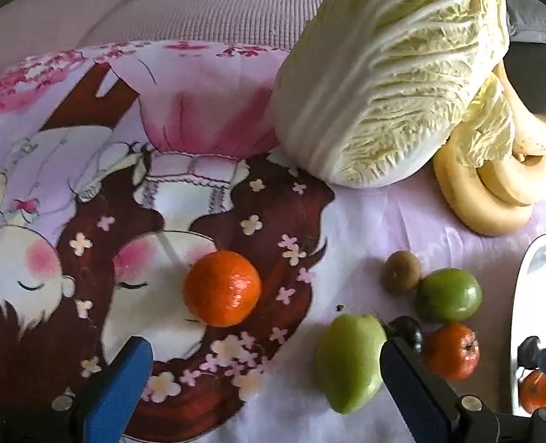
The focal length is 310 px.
### Looking at this photo, what's the depth of the spot at (x=395, y=252)?
0.185 m.

### How far off is the spot at (x=203, y=277) from the spot at (x=395, y=252)?
0.121 m.

### Which one's nearer, the spot at (x=334, y=63) or the spot at (x=197, y=76)?
The spot at (x=334, y=63).

### the depth at the spot at (x=207, y=9)?
0.365 m.

